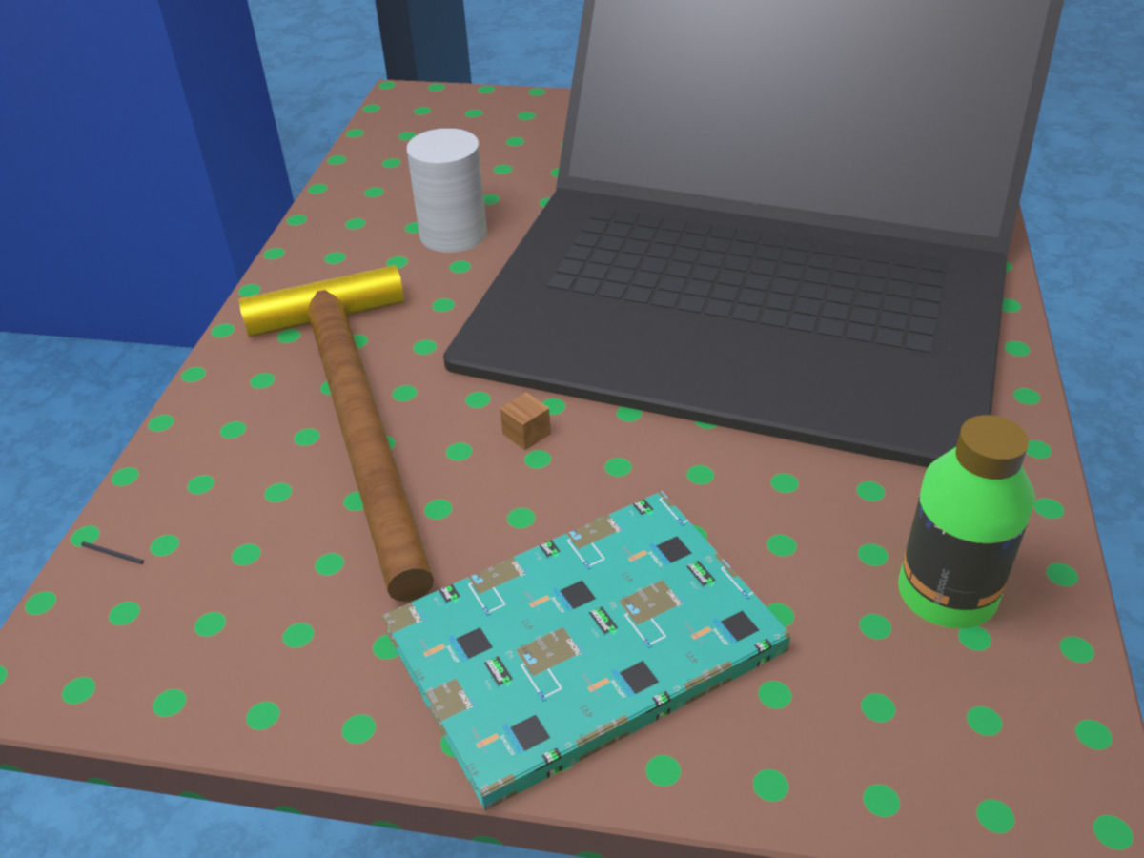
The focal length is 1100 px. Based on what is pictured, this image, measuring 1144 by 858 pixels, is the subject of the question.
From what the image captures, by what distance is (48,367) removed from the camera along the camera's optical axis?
186.1 centimetres

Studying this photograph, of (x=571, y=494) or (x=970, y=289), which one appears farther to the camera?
(x=970, y=289)

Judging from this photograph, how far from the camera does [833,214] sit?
32.37 inches

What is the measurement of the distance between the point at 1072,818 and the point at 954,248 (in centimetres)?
43.8

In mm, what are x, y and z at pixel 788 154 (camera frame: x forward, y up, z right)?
(826, 205, 162)

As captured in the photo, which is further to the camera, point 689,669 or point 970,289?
point 970,289

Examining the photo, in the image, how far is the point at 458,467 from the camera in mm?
664

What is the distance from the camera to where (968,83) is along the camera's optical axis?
0.785m

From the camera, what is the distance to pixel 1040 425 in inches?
26.50

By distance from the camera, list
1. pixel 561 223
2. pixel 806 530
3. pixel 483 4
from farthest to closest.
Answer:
pixel 483 4 → pixel 561 223 → pixel 806 530

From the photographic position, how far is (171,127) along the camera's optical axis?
1.594 m

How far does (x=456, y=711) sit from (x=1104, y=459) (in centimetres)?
137.4

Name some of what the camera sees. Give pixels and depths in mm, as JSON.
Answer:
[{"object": "book", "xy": [580, 644], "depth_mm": 547}, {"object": "bottle", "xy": [969, 525], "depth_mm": 514}]

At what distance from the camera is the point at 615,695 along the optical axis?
525 millimetres

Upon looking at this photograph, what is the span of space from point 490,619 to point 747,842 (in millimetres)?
165

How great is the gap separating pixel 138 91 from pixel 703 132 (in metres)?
1.045

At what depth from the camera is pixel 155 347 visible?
1.892 metres

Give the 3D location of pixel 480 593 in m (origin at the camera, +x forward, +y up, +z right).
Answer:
(0.574, -0.086, -0.048)
